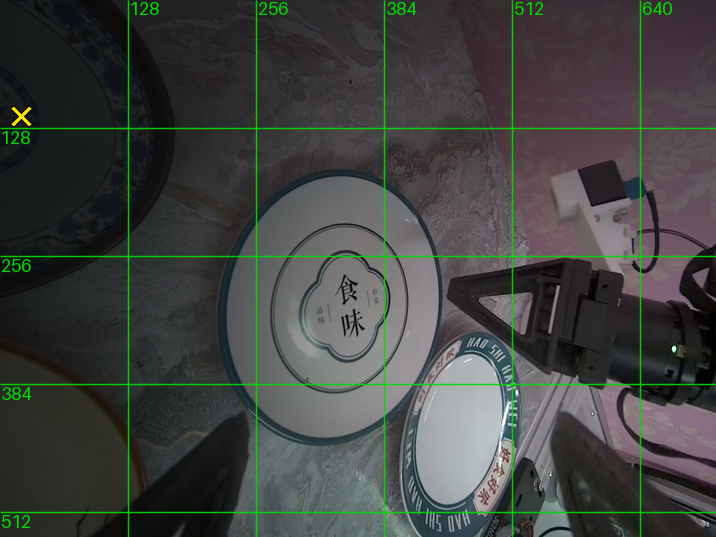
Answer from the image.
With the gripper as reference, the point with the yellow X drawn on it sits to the left.
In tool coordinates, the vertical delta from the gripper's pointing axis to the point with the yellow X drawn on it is 7.3 cm up.
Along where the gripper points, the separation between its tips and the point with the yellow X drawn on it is 9.5 cm.
